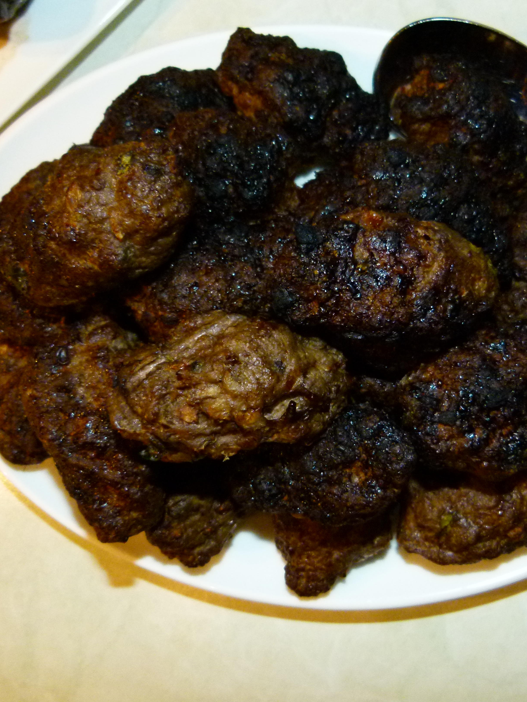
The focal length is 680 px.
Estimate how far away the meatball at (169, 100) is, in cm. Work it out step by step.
Opposite edges: (90, 143), (225, 95)
True size ~ 6.3 cm
Apparent size = sqrt((225 - 90)**2 + (143 - 95)**2) = 143 px
Distance from the camera = focal length * true size / apparent size = 680 * 6.3 / 143 = 30.0 cm
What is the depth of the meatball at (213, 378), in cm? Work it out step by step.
Opposite edges: (109, 415), (345, 360)
True size ~ 8.5 cm
Apparent size = sqrt((345 - 109)**2 + (415 - 360)**2) = 242 px
Distance from the camera = focal length * true size / apparent size = 680 * 8.5 / 242 = 23.9 cm
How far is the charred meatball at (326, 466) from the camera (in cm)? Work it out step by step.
Opposite edges: (240, 506), (404, 432)
True size ~ 6.6 cm
Apparent size = sqrt((404 - 240)**2 + (506 - 432)**2) = 180 px
Distance from the camera = focal length * true size / apparent size = 680 * 6.6 / 180 = 24.9 cm
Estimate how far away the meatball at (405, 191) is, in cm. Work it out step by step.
Opposite edges: (298, 193), (506, 246)
True size ~ 8.7 cm
Apparent size = sqrt((506 - 298)**2 + (246 - 193)**2) = 215 px
Distance from the camera = focal length * true size / apparent size = 680 * 8.7 / 215 = 27.5 cm
